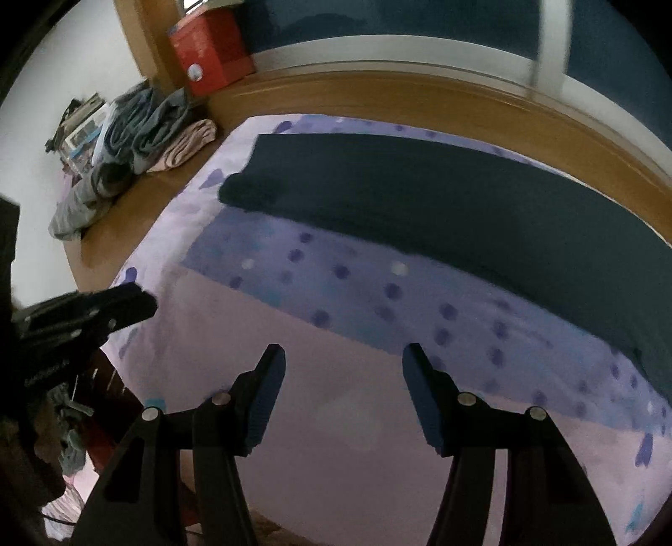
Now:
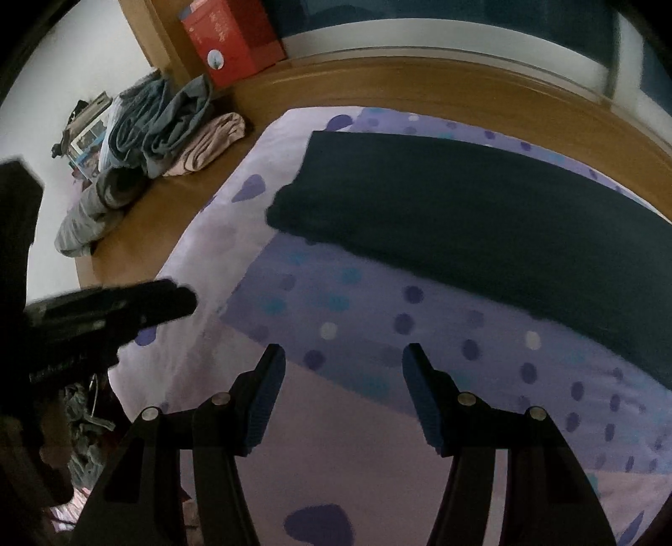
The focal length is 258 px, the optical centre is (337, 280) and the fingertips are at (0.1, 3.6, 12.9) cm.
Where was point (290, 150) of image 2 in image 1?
[244, 149]
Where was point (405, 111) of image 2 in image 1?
[334, 115]
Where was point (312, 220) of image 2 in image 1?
[253, 196]
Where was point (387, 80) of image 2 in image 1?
[330, 91]
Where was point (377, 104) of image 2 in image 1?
[315, 111]
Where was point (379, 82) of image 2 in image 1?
[324, 92]
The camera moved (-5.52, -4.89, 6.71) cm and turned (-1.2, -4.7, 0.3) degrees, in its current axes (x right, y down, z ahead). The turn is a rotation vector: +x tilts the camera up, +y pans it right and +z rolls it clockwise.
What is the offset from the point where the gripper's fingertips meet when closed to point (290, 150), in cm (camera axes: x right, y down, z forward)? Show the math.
Same point in image 1: (244, 149)
Lens distortion: too large to triangulate
Depth ~ 26.4 cm
Right of the camera ~ -5.4 cm
Down from the camera ~ -14.8 cm
Offset = (right, down, depth) - fingertips = (-5.4, -14.8, 26.4) - (0.1, 3.6, 12.9) = (-5.5, -18.4, 13.5) cm
If I closed now, would that point be between the fingertips? no
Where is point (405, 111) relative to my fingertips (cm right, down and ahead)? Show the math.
Same point in image 1: (334, 115)
Lens distortion: too large to triangulate
Depth ~ 23.3 cm
Right of the camera ~ 7.5 cm
Down from the camera ~ -18.6 cm
Offset = (right, down, depth) - fingertips = (7.5, -18.6, 23.3) - (0.1, 3.6, 12.9) = (7.4, -22.2, 10.4) cm
If I closed now, would that point be between the fingertips? no
